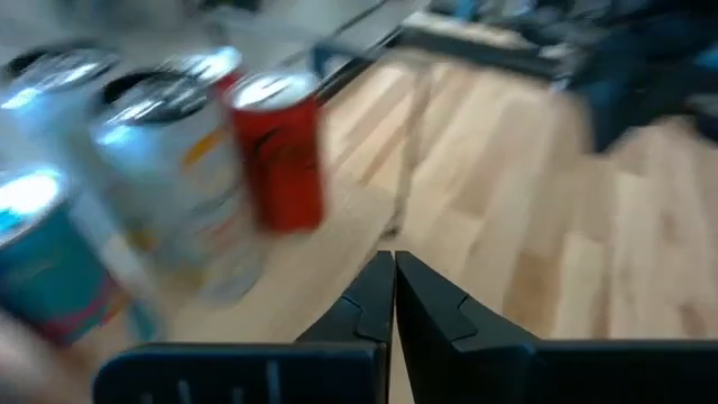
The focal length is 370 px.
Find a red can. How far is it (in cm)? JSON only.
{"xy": [273, 102], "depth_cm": 23.2}
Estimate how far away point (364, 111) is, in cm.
54.3
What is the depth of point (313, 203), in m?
0.293
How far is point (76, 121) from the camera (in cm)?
19.1
